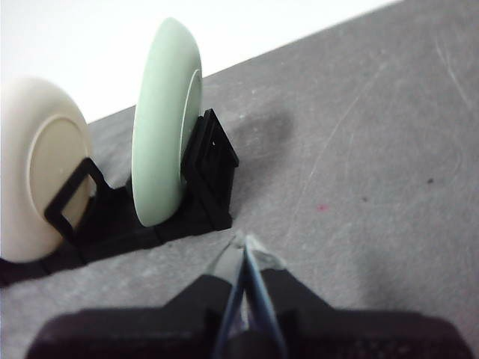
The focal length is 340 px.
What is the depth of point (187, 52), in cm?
28.4
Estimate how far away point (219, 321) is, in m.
0.073
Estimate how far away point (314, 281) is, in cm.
24.8
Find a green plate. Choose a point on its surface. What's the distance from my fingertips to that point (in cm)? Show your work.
Where the fingertips would meet: at (245, 243), depth ≈ 13.4 cm
Green plate: at (161, 123), depth ≈ 25.0 cm
Ahead = object depth - fingertip depth = 25.0 - 13.4 = 11.6 cm
Right of the fingertips ≈ -6.2 cm
Down from the fingertips ≈ -6.7 cm
Distance = √(ahead² + right² + down²) = √(11.6² + (-6.2)² + (-6.7)²) = 14.8 cm
